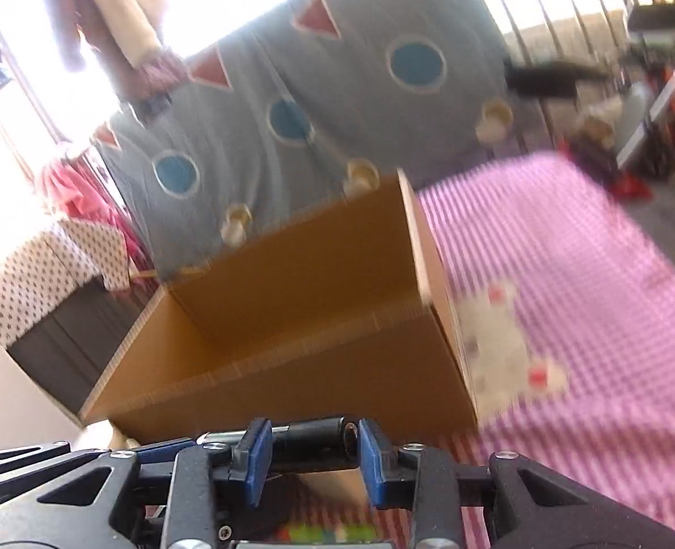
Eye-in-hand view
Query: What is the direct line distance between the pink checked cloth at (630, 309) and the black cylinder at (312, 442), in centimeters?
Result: About 25.9 cm.
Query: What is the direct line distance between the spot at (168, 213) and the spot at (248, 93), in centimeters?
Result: About 62.0 cm.
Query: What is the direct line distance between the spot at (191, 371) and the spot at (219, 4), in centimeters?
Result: About 149.4 cm.
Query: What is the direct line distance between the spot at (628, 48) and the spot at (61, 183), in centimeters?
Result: About 222.8 cm.
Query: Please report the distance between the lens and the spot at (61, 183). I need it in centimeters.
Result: About 159.5 cm.
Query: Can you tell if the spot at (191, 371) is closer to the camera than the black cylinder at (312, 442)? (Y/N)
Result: N.
